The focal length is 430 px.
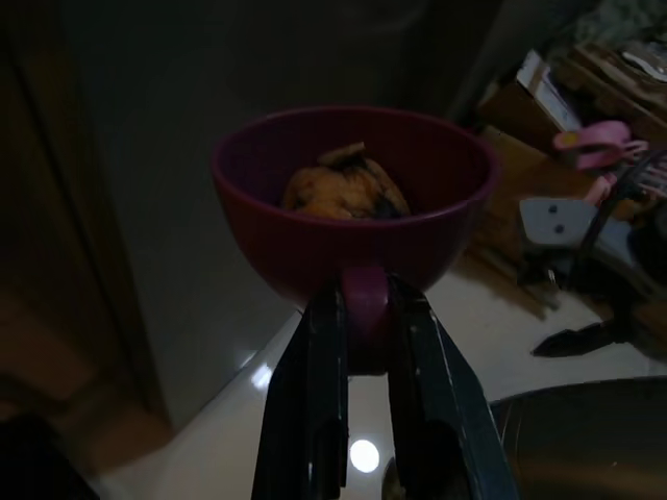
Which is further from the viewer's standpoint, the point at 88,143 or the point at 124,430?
the point at 124,430

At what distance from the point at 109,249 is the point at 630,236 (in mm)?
353

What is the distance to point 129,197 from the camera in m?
0.289

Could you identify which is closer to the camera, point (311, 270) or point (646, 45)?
point (311, 270)

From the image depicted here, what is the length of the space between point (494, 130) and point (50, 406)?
1050 millimetres

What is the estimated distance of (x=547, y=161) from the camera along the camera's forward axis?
2.927 feet

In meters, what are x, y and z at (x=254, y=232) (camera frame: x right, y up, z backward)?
(-0.022, 0.004, -0.113)

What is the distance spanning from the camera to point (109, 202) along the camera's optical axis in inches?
10.96

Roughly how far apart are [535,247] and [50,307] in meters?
0.767

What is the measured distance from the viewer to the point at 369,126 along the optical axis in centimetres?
16.1

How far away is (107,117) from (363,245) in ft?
0.668

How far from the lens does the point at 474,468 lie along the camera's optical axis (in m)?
0.061

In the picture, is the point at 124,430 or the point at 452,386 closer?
the point at 452,386

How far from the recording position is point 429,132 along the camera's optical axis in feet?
0.510

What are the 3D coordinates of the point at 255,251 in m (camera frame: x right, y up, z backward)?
(-0.023, -0.001, -0.120)

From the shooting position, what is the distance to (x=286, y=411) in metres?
0.070

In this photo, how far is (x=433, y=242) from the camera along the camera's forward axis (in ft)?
0.362

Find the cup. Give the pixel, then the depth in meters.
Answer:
[353, 197], 0.135 meters
